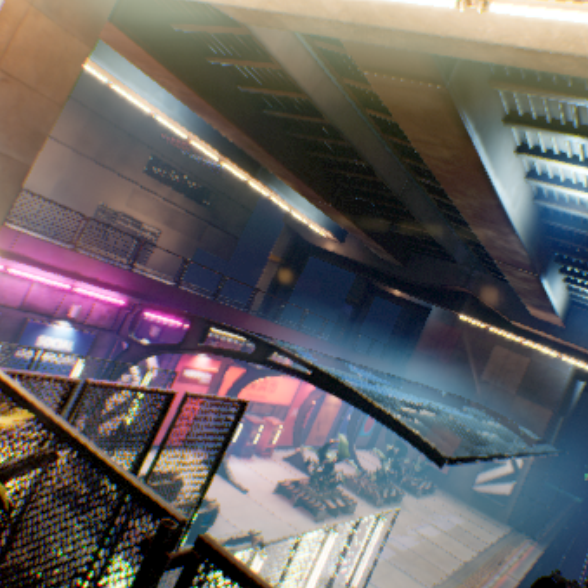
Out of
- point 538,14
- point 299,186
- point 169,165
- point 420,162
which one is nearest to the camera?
point 538,14

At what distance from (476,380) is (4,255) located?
3523 centimetres

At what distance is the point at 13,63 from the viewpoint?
1239 centimetres

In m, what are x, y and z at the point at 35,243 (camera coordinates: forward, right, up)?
(18.80, -7.93, 1.60)

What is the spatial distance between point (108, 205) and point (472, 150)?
38837mm

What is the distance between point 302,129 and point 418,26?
1774 cm

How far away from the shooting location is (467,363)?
44.0 metres

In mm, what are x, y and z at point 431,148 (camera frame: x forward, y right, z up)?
(14291, 3686, 3871)

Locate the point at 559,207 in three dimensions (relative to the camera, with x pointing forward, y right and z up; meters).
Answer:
(17.30, 8.84, 2.88)

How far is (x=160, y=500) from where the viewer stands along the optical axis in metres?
3.22

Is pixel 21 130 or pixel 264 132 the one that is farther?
pixel 264 132

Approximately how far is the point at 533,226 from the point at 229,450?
18477 millimetres

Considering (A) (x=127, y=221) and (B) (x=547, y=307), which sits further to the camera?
(A) (x=127, y=221)

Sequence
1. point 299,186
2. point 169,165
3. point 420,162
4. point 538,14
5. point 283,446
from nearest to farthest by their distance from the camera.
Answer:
point 538,14 < point 420,162 < point 299,186 < point 283,446 < point 169,165

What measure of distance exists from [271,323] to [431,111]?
61.7 feet

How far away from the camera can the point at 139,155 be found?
44.7m

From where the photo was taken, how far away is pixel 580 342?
30.6 metres

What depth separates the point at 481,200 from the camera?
16.4 meters

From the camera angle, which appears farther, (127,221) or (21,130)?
(127,221)

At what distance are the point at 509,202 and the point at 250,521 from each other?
15.8 meters

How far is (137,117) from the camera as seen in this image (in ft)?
143

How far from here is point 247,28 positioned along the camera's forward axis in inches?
649

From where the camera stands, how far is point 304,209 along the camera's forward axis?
36014 mm
